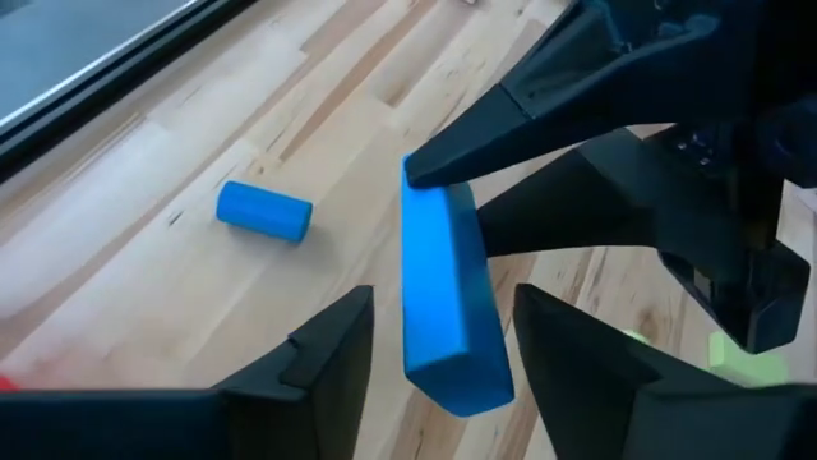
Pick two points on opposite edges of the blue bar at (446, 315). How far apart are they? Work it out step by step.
Real size ≈ 5.7 cm
Opposite edges: (422, 189), (466, 417)
Apparent size = √((466 − 422)² + (417 − 189)²) = 232 px
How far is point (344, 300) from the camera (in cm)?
9.4
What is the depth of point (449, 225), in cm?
10.0
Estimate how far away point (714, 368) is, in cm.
33.9
